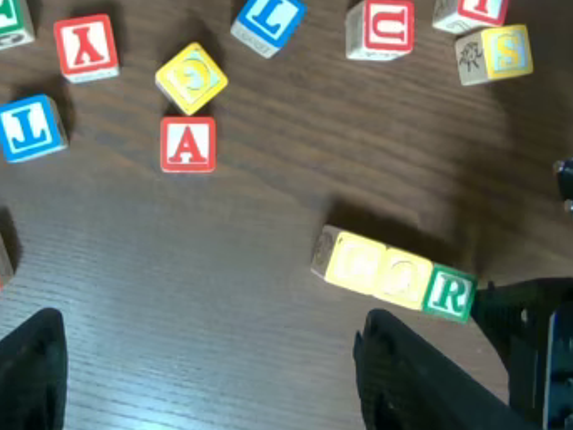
claw tip to the yellow block @ (191,79) distance (inches) ... 9
